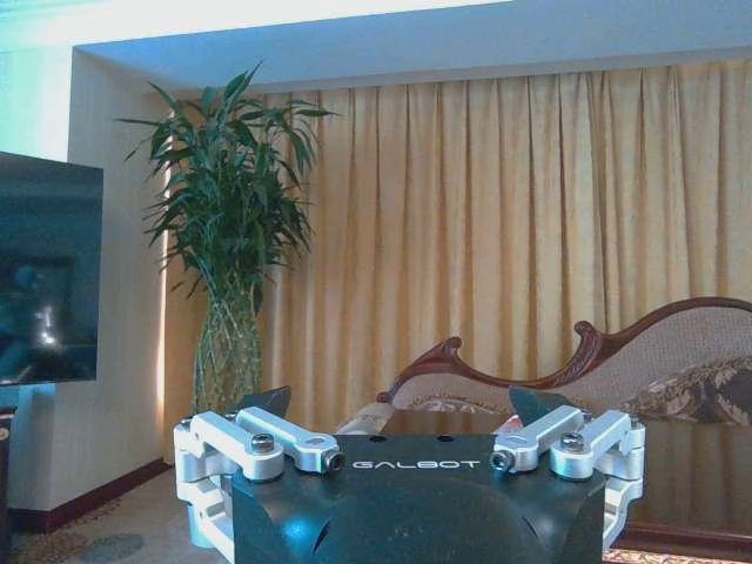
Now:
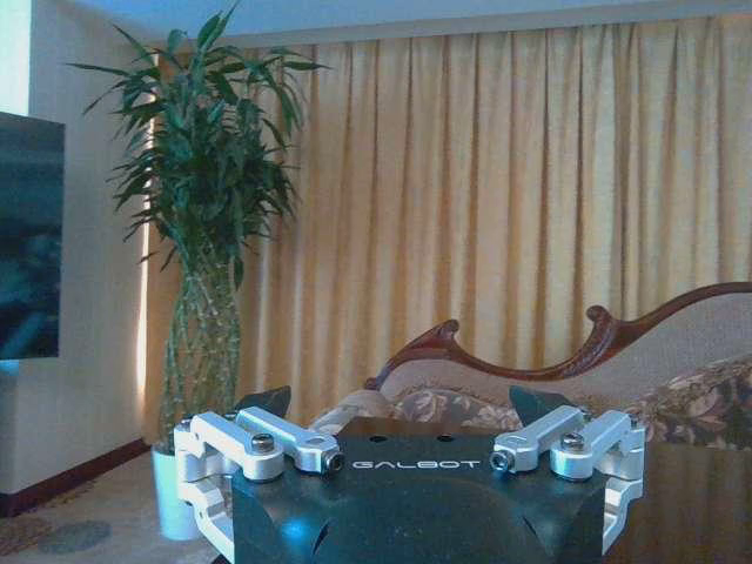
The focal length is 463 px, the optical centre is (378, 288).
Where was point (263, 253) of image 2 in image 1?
[277, 280]
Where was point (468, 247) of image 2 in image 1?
[465, 271]
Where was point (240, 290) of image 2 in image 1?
[259, 315]
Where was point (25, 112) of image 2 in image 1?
[64, 158]
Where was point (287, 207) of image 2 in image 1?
[301, 238]
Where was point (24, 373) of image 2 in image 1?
[60, 395]
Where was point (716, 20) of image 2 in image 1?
[675, 68]
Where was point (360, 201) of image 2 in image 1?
[365, 231]
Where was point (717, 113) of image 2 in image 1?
[680, 148]
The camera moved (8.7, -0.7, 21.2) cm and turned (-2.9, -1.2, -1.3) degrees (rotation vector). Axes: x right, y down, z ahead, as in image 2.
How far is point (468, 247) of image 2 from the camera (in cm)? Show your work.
Match in image 1: (465, 271)
Lens distortion: small
Corrected for the turn = (465, 271) rotated by (2.9, 1.2, 1.3) degrees = (476, 249)
Shift in x = 476 - 468 = 8 px, too small to triangulate
Estimated depth ≈ 237.1 cm
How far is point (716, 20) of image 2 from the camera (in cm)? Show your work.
Match in image 1: (675, 68)
Lens distortion: small
Corrected for the turn = (675, 68) rotated by (2.9, 1.2, 1.3) degrees = (702, 42)
Shift in y = 42 - 20 = 22 px
Pixels from centre = 42 - 288 = -246 px
Depth = (focal length * move down - pixels from centre * move ahead) / shift = (463 * (-0.7) - (-246) * 21.2) / 22 = (-324.1 - (-5215.2)) / 22 = 4891.1 / 22 = 222.3 cm
